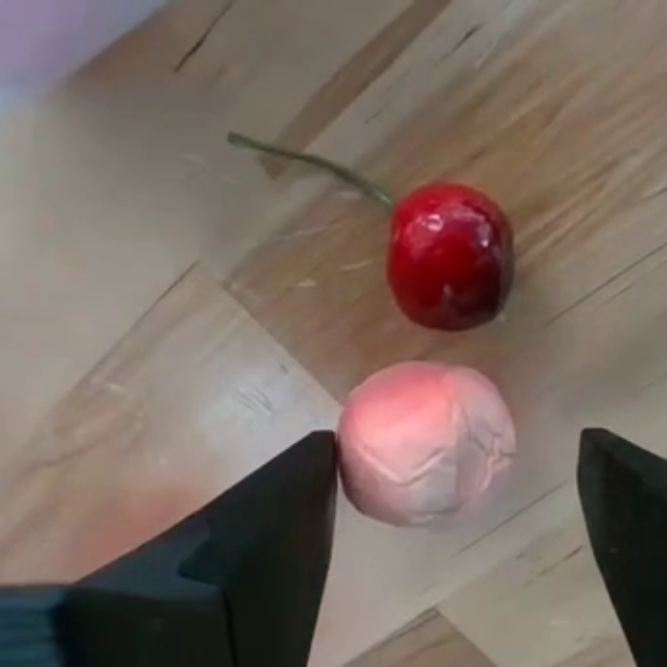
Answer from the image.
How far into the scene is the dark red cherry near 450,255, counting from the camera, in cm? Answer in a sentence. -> Measured from the camera, the dark red cherry near 450,255 is 9.4cm away.
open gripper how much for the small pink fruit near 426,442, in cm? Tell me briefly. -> For the small pink fruit near 426,442, the width is 2.9cm.
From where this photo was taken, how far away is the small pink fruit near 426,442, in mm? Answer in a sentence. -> The estimated depth of the small pink fruit near 426,442 from the camera is 90mm.
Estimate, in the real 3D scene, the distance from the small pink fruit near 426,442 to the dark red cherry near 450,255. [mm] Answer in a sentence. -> Between the small pink fruit near 426,442 and the dark red cherry near 450,255, the distance is 28mm.
